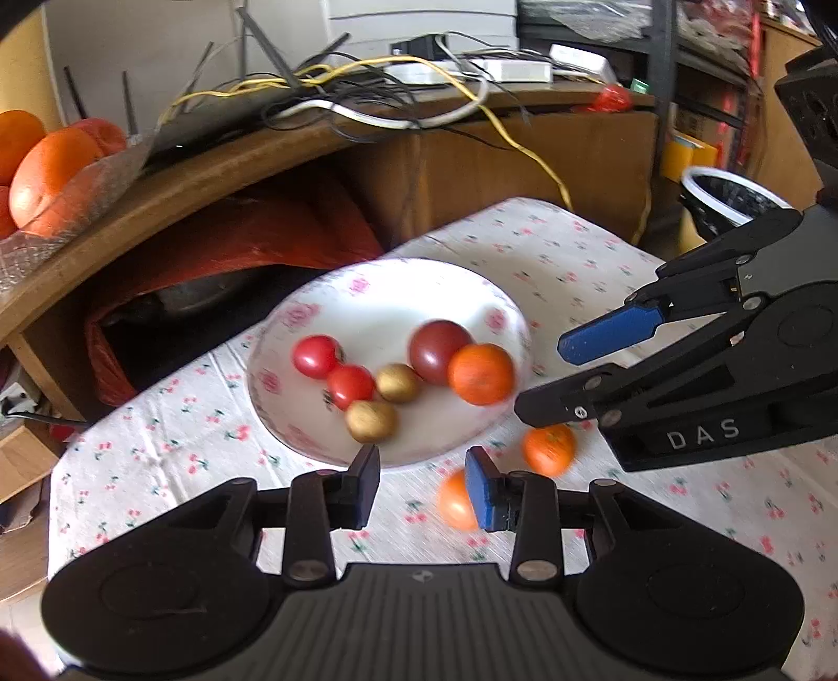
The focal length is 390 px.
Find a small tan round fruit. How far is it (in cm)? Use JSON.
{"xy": [371, 421], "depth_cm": 20.5}
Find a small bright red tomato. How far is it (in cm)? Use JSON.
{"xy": [315, 355], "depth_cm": 24.1}
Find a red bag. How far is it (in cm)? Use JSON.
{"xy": [298, 218], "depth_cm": 39.0}
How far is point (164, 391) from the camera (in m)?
0.258
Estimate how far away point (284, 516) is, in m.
0.091
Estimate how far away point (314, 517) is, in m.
0.077
